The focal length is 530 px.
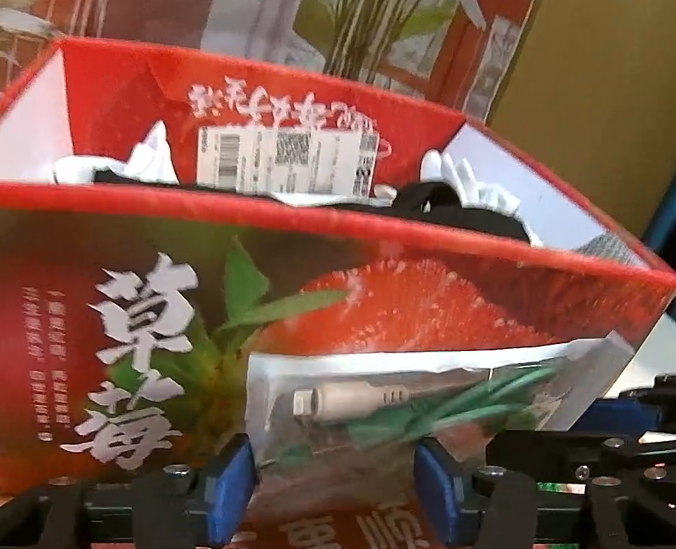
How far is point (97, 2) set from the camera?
0.43 metres

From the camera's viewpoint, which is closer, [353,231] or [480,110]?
[353,231]

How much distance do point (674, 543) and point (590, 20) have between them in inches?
28.02

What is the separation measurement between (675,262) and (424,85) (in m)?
0.44

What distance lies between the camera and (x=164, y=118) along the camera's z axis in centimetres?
31.8

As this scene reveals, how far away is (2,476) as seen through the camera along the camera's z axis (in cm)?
15.4

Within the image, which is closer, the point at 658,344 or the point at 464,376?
the point at 464,376

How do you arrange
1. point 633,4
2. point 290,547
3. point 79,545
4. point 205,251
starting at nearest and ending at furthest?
point 79,545 → point 205,251 → point 290,547 → point 633,4

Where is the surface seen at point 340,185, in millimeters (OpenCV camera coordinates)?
(2, -66, 386)

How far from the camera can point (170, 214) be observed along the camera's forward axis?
123 mm

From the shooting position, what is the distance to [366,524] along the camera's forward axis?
0.21m

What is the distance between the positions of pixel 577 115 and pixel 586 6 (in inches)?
6.20

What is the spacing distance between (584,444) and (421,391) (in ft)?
0.19

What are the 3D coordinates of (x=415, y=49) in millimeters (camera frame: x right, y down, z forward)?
(94, -274, 592)

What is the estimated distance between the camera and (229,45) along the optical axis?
0.52 meters

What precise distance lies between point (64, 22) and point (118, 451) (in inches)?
17.85

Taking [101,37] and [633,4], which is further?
[633,4]

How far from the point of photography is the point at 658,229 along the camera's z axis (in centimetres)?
65.6

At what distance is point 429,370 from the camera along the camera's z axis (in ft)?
0.52

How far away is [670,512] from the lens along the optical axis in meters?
0.08

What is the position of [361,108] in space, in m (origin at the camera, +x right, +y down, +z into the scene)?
(0.016, -0.118, 0.360)

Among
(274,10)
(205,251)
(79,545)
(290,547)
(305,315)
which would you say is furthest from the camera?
(274,10)

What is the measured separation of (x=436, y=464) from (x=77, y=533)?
8.7 centimetres
